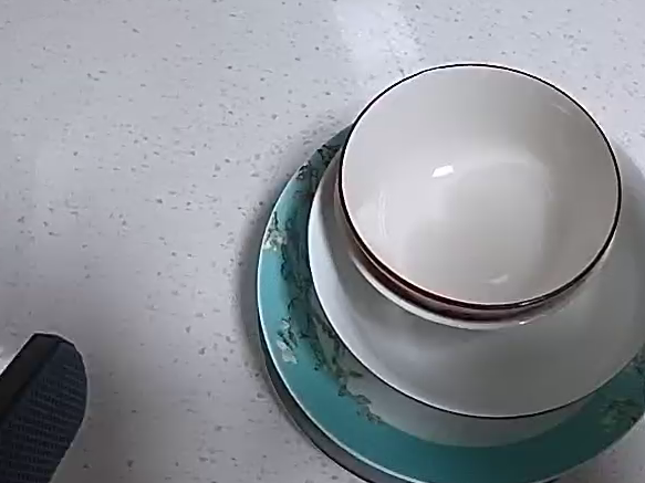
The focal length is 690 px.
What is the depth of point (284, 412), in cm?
32.0
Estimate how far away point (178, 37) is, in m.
0.455
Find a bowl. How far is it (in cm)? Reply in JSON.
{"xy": [479, 186], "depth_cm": 31.1}
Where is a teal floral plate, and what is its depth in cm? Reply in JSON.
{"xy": [424, 451], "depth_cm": 28.5}
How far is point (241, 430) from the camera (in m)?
0.315
